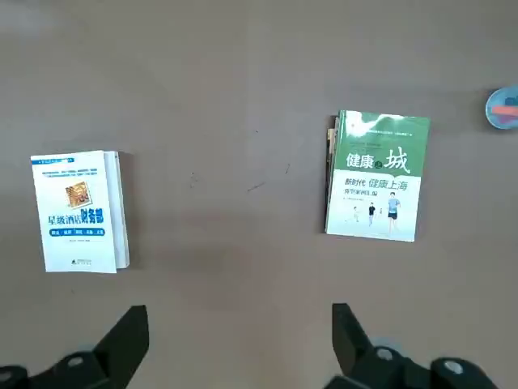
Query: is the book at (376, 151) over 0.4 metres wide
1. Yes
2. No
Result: 2. No
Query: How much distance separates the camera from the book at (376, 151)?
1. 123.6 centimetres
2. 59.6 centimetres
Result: 2. 59.6 centimetres
